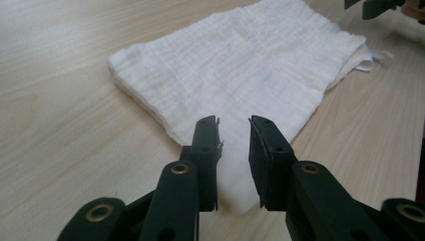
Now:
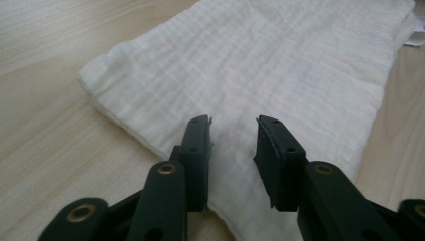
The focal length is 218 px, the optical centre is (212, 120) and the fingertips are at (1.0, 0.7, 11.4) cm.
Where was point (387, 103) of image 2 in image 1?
[337, 109]
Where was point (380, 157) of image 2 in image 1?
[326, 146]
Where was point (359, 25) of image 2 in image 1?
[318, 51]
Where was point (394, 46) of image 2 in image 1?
[342, 67]
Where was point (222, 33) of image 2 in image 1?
[208, 44]
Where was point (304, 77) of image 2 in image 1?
[264, 80]
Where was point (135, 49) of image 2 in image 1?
[146, 48]
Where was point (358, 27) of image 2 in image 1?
[317, 52]
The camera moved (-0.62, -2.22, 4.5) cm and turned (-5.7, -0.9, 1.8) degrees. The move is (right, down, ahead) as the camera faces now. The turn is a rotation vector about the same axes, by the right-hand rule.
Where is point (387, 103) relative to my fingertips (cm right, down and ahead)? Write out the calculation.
Same point in image 1: (337, 109)
Lens distortion: small
Without the rotation = (337, 109) rotated by (5.7, 0.9, -1.8) degrees = (342, 83)
Disparity in x = 342 − 387 = -45 px
Pixels from centre = 342 − 212 = 130 px
Depth = (focal length × move right − pixels from centre × move ahead) / disparity = (218 × (-0.62) − 130 × 4.5) / (-45) = (-135.16 − 585) / (-45) = -720.16 / (-45) = 16.0 cm
Right of the camera ≈ 13.0 cm
Down from the camera ≈ -1.2 cm
From the fingertips = (right, down, depth) − fingertips = (13.0, -1.2, 16.0) − (1.0, 0.7, 11.4) = (12.0, -1.9, 4.6) cm
Would the fingertips close on that exact spot? no
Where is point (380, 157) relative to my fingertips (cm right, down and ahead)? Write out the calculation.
Same point in image 1: (326, 146)
Lens distortion: small
Without the rotation = (326, 146) rotated by (5.7, 0.9, -1.8) degrees = (330, 121)
Disparity in x = 330 − 380 = -50 px
Pixels from centre = 330 − 212 = 118 px
Depth = (focal length × move right − pixels from centre × move ahead) / disparity = (218 × (-0.62) − 118 × 4.5) / (-50) = (-135.16 − 531) / (-50) = -666.16 / (-50) = 13.3 cm
Right of the camera = (x − centre x) × depth / focal length = (380 − 212) × 13.3 / 218 = 10.2 cm
Down from the camera = (y − centre y) × depth / focal length = (157 − 120) × 13.3 / 218 = 2.3 cm
From the fingertips = (right, down, depth) − fingertips = (10.2, 2.3, 13.3) − (1.0, 0.7, 11.4) = (9.2, 1.6, 1.9) cm
Would the fingertips close on that exact spot? no
